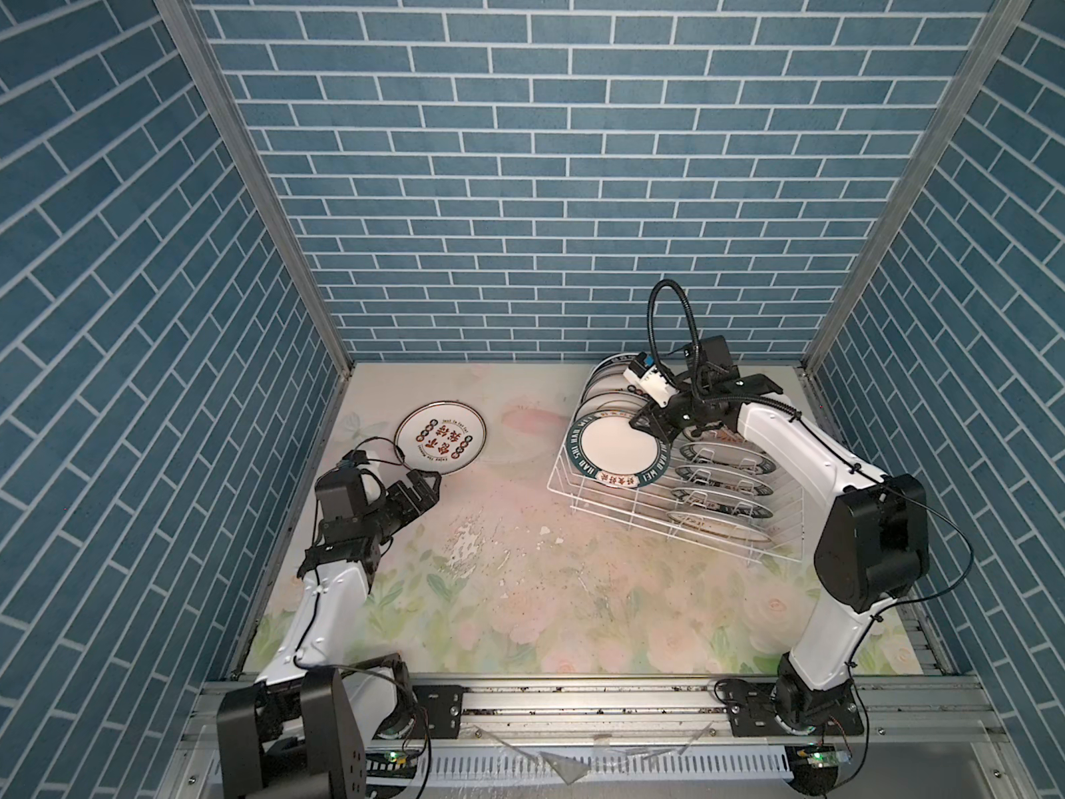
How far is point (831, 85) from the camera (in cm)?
79.8
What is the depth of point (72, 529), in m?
0.562
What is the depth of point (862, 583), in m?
0.494
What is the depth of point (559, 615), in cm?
85.1
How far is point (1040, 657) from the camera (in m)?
0.682
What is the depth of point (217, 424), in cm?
80.0
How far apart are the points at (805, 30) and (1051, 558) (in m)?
0.832
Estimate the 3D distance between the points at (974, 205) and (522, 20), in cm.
76.6
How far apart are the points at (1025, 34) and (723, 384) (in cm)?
67.6
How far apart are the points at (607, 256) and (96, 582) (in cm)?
95.8
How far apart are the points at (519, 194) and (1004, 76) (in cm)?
77.2
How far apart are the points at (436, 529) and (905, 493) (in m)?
0.756
